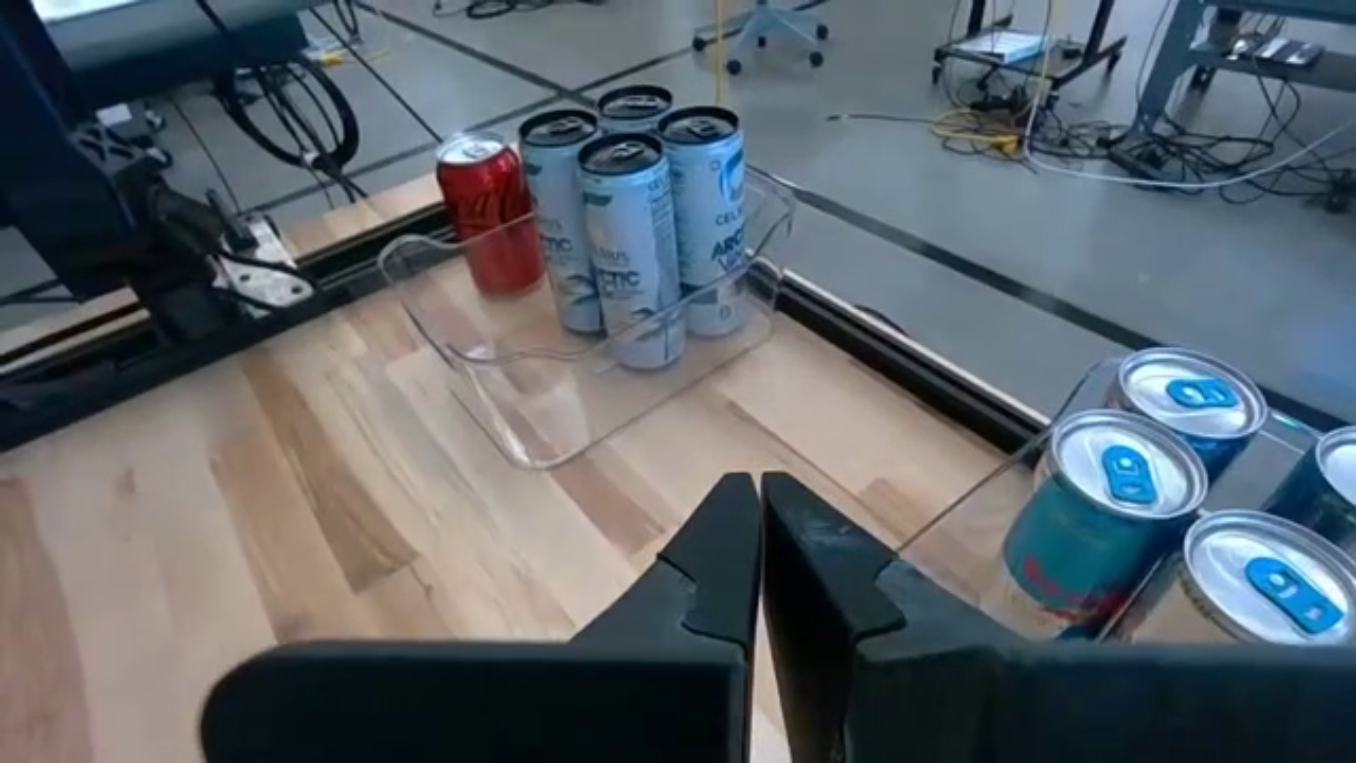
Input: If a scanner moves across this frame left to right, which of the silver-and-blue soda can at (700, 130) or the red can at (482, 183) gets scanned earlier?
Output: the red can
Input: If this photo were flipped horizontally, which side of the red can at (482, 183) would the silver-and-blue soda can at (700, 130) appear on, left or right?
Output: left
